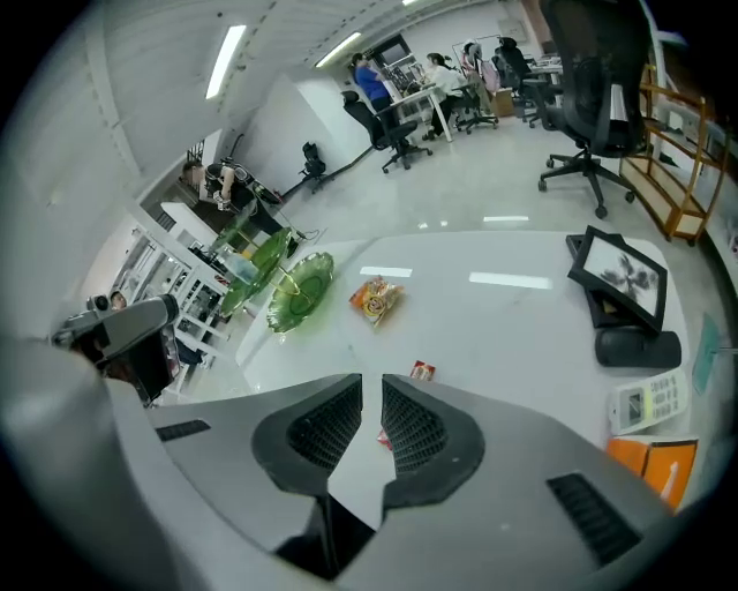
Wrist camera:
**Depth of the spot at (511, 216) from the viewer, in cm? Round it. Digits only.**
77

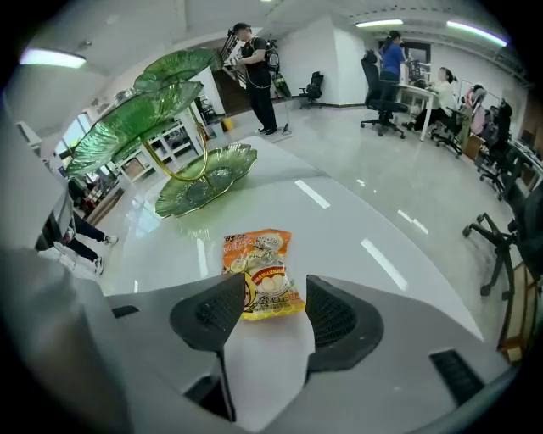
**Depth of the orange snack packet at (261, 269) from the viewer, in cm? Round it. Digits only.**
12

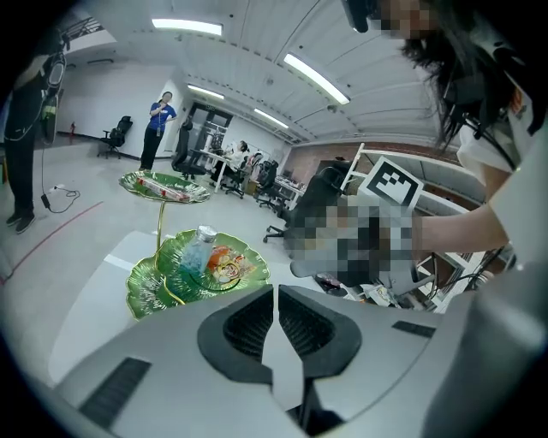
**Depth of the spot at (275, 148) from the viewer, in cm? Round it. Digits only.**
474

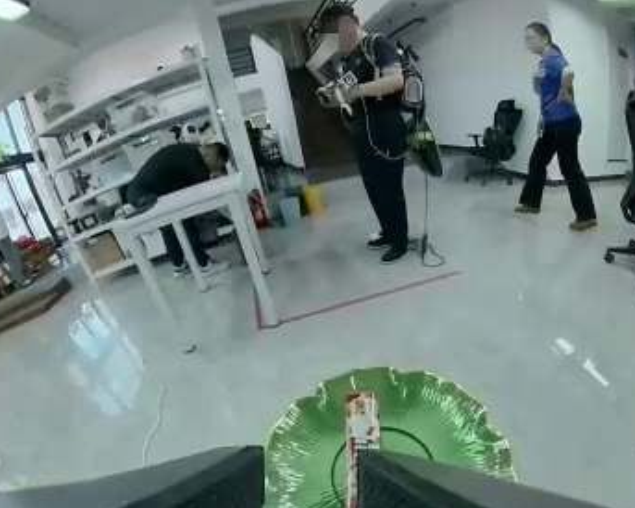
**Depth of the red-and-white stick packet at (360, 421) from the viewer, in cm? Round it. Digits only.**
18

